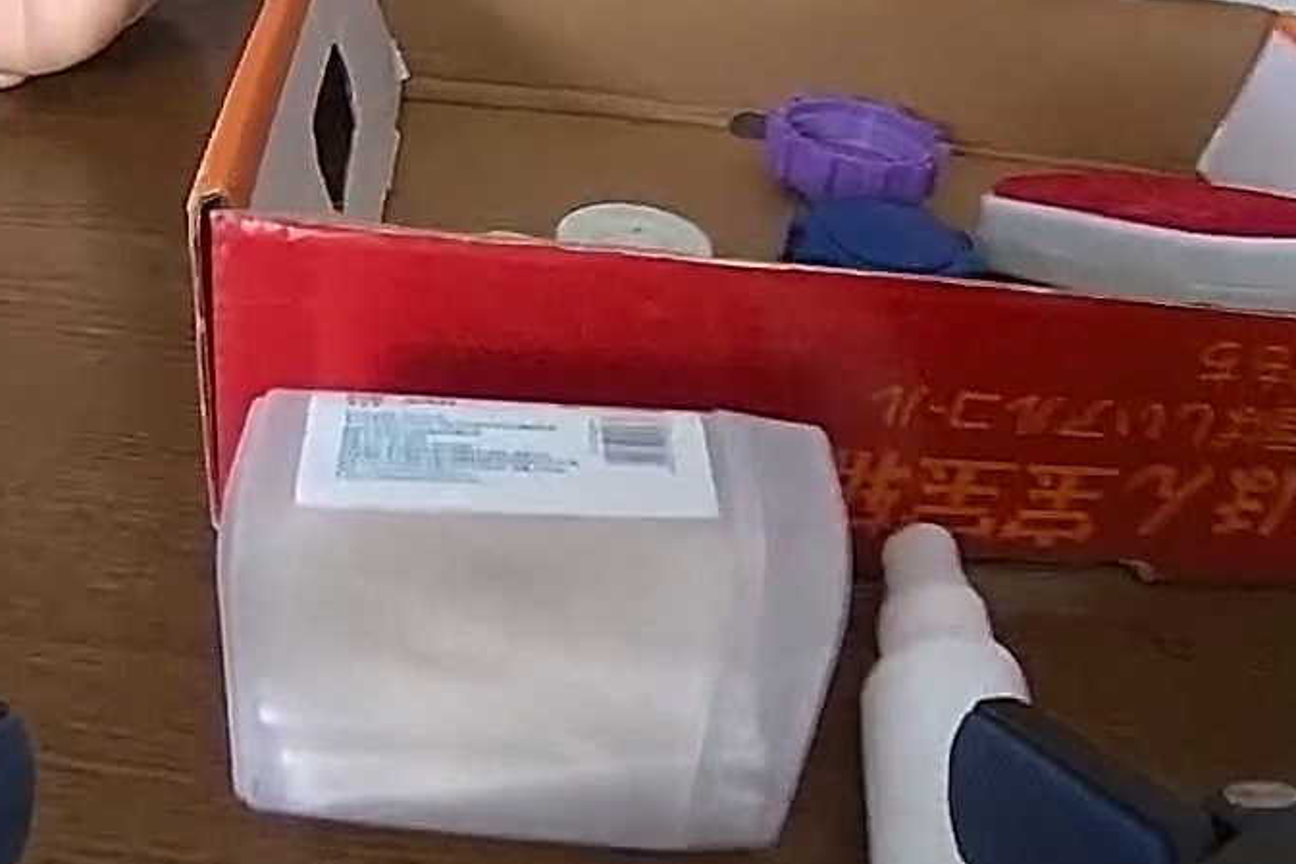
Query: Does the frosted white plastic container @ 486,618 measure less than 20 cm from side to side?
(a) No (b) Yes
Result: (b) Yes
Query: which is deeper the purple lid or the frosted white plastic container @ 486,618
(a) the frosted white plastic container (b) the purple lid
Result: (b) the purple lid
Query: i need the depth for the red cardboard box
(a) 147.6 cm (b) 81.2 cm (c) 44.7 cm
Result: (c) 44.7 cm
